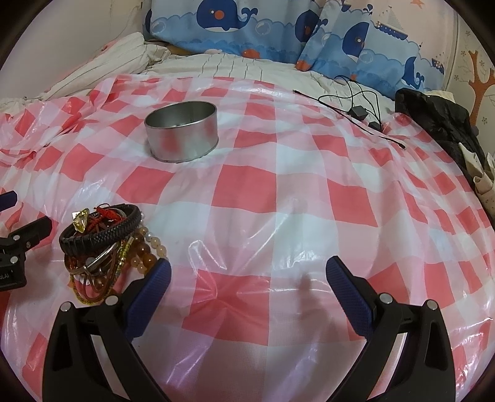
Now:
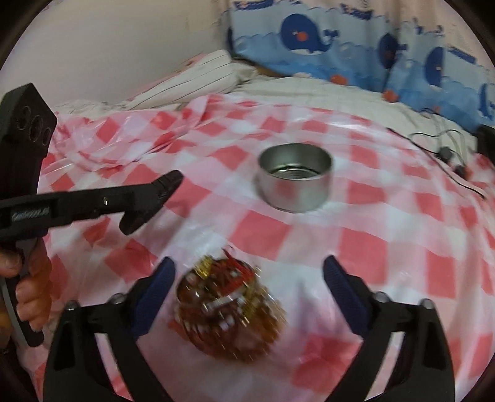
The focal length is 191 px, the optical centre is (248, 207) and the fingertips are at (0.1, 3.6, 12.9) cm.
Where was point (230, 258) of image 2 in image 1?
[103, 208]
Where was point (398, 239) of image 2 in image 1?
[290, 171]
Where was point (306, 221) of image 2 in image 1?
[189, 167]
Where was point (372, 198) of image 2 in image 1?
[262, 141]
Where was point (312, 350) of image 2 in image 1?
[205, 290]
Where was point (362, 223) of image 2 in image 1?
[246, 160]
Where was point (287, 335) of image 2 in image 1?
[172, 273]
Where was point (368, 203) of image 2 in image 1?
[256, 145]
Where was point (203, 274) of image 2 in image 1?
[81, 228]
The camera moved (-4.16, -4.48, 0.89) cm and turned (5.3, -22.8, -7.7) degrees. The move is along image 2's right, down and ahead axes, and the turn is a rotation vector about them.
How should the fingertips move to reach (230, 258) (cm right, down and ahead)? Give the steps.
In image 1: (103, 208)
Lens distortion: too large to triangulate
Estimated depth: about 16.8 cm
Right of the camera = (x - centre x) * depth / focal length = (230 - 248) * 16.8 / 191 = -1.6 cm
Down from the camera = (y - centre y) * depth / focal length = (258 - 207) * 16.8 / 191 = 4.5 cm
From the fingertips = (right, down, depth) - fingertips = (-1.6, 4.5, 16.8) - (0.1, 3.6, 12.9) = (-1.7, 0.9, 3.9) cm
Would closing now pinch that exact spot? no
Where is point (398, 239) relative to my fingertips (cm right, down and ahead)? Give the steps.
In image 1: (290, 171)
Lens distortion: too large to triangulate
Estimated depth: about 15.6 cm
Right of the camera: about 16.1 cm
Down from the camera: about 3.5 cm
From the fingertips = (right, down, depth) - fingertips = (16.1, 3.5, 15.6) - (0.1, 3.6, 12.9) = (16.0, -0.1, 2.7) cm
Would closing now pinch that exact spot? no
